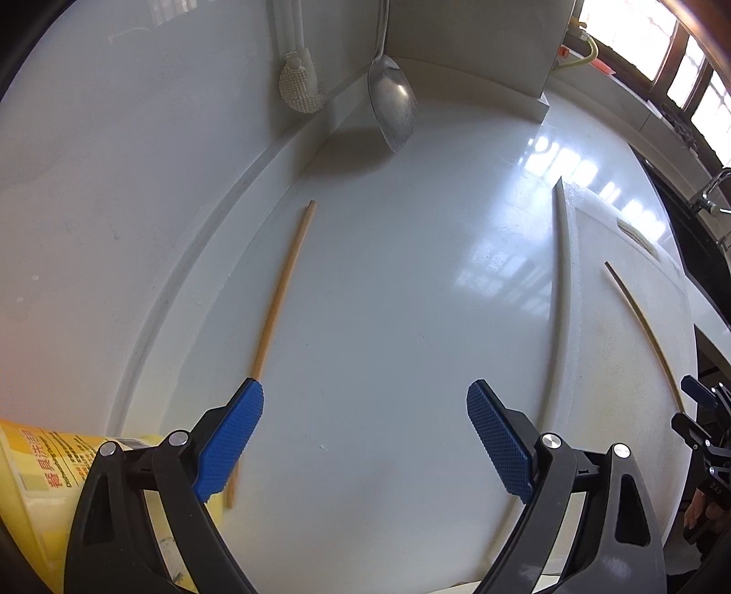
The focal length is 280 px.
Where along the depth axis is the spot at (408, 446), counting from the camera? No need to be exact.
14 centimetres
The spot at (380, 531) — depth? No need to be exact.
12 centimetres
Say how far the spot at (412, 292) is from the spot at (380, 531). No need to be exact.
15 centimetres
Out of the spot at (246, 509) and the spot at (357, 145), which is closer in?
The spot at (246, 509)
Please compare the spot at (328, 484) and the spot at (270, 222) and say which is nearer to the camera.
The spot at (328, 484)
